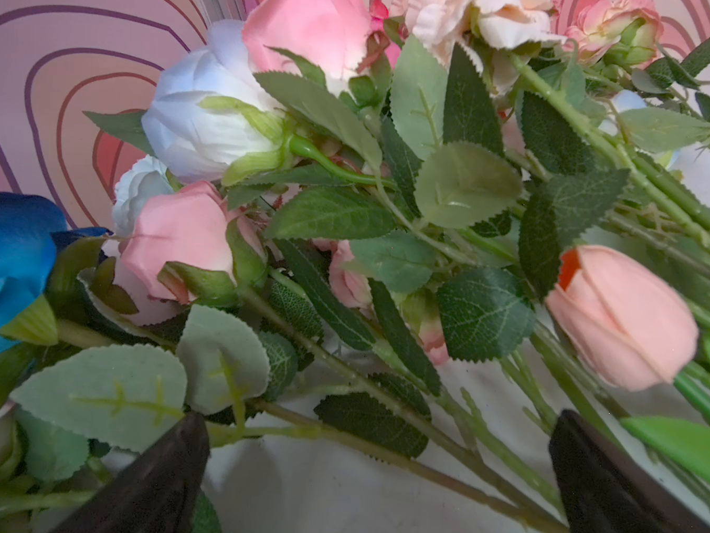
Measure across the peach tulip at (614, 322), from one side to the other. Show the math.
Physical size ≈ 3.2 cm
Edges: (582, 359), (655, 275)
Size in the image = √((655 − 582)² + (359 − 275)²) = 111 px
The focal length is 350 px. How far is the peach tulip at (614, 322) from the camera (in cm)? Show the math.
Depth = focal length × physical size / size in the image = 350 × 3.2 / 111 = 10.1 cm
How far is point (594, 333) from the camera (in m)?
0.105
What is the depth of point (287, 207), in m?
0.131
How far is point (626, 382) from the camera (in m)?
0.107
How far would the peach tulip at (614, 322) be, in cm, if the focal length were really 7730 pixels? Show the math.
Depth = focal length × physical size / size in the image = 7730 × 3.2 / 111 = 222.8 cm
